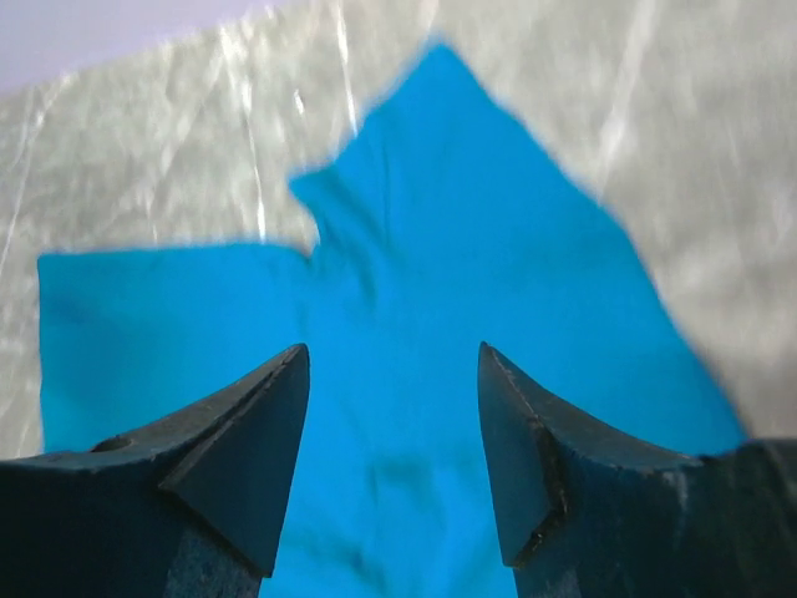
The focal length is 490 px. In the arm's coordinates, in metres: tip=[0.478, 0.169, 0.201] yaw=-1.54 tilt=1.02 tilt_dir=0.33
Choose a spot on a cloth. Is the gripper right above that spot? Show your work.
Cloth: pixel (461, 242)
Going straight down, the gripper lands at: (526, 344)
Offset right in the picture ~ -0.043 m
Offset up in the picture ~ 0.068 m
Picture right, in the arm's axes = (cos(yaw), sin(yaw)) = (cos(-1.54), sin(-1.54)) = (0.031, -1.000)
Picture up, in the arm's axes = (-sin(yaw), cos(yaw)) = (1.000, 0.031)
Move = offset right * picture right + offset up * picture up = -0.043 * (0.031, -1.000) + 0.068 * (1.000, 0.031) = (0.067, 0.045) m
Target = tip + move = (0.478, 0.169) + (0.067, 0.045) = (0.545, 0.214) m
Distance to move = sqrt(0.067**2 + 0.045**2) = 0.081 m
Lined up (within 0.02 m)? 0.081 >= 0.02, so no
